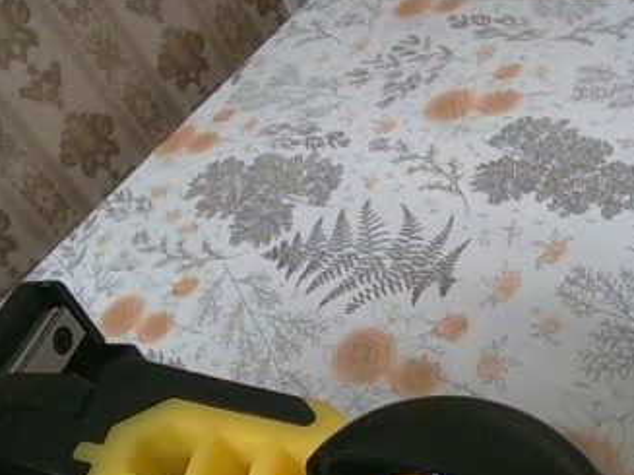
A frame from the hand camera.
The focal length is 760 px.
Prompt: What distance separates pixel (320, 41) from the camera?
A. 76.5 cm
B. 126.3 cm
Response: A

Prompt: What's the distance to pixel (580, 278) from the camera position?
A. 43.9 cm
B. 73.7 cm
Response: A

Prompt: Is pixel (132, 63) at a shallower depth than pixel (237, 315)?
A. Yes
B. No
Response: B

